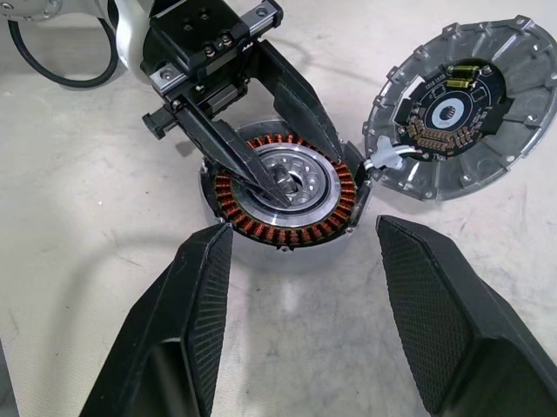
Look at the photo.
Camera-to-motor housing at (284, 186) range?
18.1 cm

What is the distance between the camera and the point at (242, 267)?
18.5 cm

Quick one: the point at (94, 293) or the point at (131, 144), which is farther out from the camera?
the point at (131, 144)

What's the camera's distance to the point at (25, 301)?
16.9 cm

Please identify which of the point at (87, 326) and the point at (183, 208) is nearest the camera.
the point at (87, 326)

What depth would a depth sensor at the camera report for the point at (416, 142)?
17.7 cm

